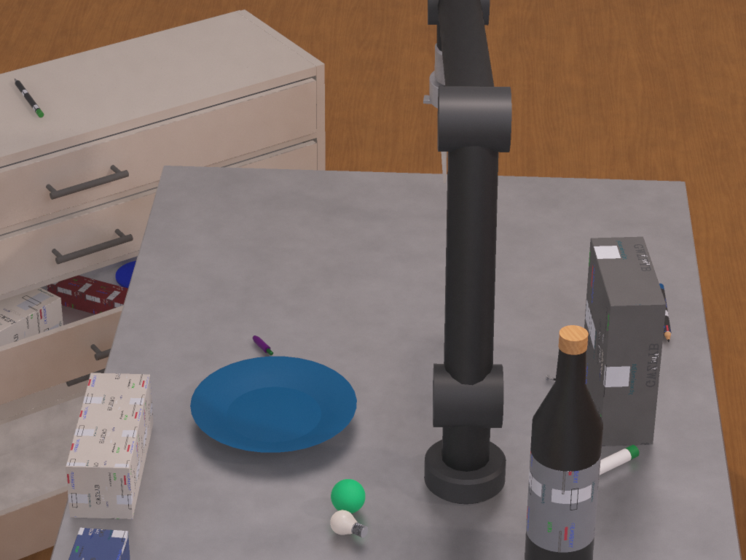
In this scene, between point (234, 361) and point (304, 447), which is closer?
point (304, 447)

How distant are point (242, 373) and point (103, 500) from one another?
309 millimetres

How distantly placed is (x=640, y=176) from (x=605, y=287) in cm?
193.0

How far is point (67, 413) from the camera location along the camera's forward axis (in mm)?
3505

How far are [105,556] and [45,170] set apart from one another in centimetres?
107.1

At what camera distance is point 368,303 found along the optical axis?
2.770 meters

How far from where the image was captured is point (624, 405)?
8.112 ft

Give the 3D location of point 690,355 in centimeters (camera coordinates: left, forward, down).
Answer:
(-40.7, 267.0, 9.7)

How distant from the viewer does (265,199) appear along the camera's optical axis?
9.863 feet

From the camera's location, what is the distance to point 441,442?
96.39 inches

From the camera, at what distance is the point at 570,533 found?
2.258 m

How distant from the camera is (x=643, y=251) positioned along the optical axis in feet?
8.200

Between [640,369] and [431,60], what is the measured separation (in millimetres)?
2429

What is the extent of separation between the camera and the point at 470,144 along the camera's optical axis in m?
2.264

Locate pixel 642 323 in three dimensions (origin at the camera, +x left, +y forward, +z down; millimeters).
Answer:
(-313, 2412, 50)

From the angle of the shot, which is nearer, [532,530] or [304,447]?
[532,530]

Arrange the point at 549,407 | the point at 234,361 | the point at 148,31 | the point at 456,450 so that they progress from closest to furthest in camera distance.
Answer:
1. the point at 549,407
2. the point at 456,450
3. the point at 234,361
4. the point at 148,31
